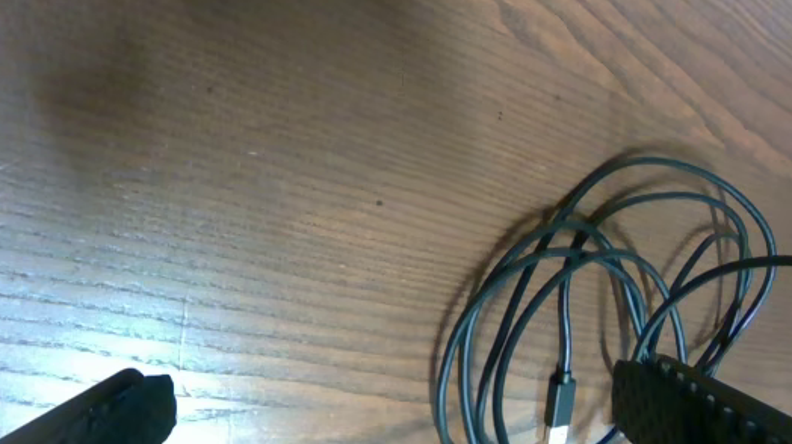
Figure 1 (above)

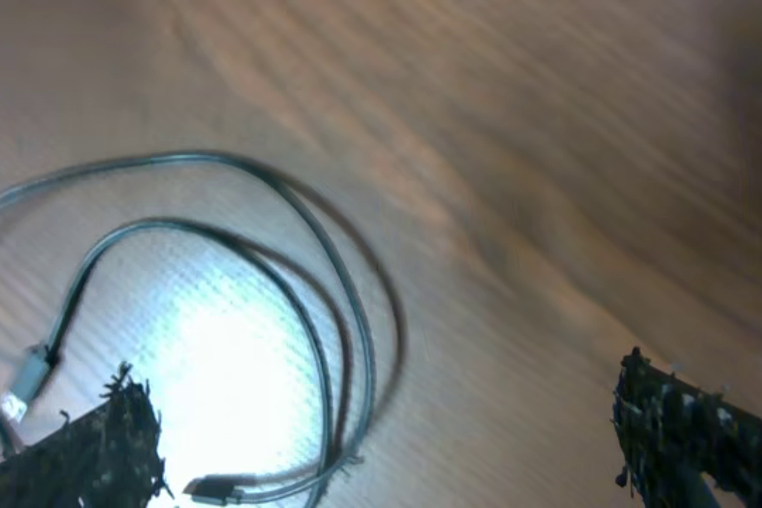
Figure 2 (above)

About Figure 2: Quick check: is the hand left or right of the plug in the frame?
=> Right.
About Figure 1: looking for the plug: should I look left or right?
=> Right.
